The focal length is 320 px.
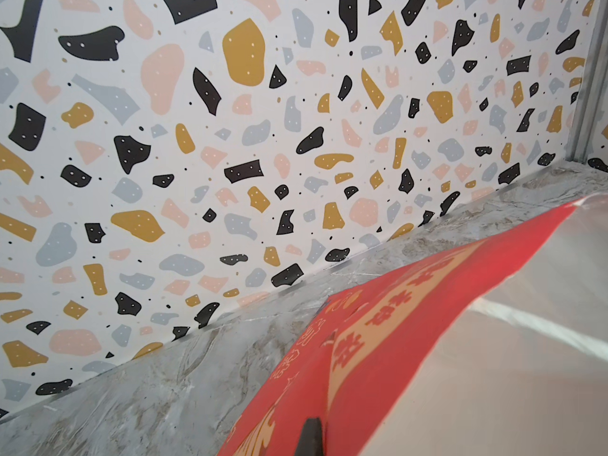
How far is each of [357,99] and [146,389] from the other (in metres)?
0.490

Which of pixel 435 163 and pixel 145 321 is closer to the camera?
pixel 145 321

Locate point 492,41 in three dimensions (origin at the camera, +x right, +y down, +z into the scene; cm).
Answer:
(29.8, -27.3, 49.8)

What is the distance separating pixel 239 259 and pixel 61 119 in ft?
0.863

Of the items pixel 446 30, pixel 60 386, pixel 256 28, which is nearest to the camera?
pixel 256 28

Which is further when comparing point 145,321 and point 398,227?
point 398,227

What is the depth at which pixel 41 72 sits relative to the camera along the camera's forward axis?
0.359 m

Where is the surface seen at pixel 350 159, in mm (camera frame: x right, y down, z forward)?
(76, -98, 508)

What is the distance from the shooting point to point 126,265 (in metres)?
0.464

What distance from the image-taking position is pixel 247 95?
16.81 inches

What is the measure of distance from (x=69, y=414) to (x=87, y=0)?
0.477 metres

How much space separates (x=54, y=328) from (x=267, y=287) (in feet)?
0.989

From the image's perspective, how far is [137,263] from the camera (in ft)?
1.535

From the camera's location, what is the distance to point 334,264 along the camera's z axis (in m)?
0.581

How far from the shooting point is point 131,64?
37.9 cm

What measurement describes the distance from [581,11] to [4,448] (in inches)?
42.10

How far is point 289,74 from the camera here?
431 millimetres

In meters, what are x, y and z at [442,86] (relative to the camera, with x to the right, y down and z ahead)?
(0.222, -0.208, 0.505)

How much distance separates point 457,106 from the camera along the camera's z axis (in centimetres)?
52.7

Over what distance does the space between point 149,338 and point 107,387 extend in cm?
8.1

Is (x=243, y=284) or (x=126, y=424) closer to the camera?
(x=126, y=424)

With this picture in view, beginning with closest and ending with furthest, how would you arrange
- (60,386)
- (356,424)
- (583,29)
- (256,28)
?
1. (356,424)
2. (256,28)
3. (60,386)
4. (583,29)

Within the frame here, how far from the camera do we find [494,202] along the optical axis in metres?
0.577
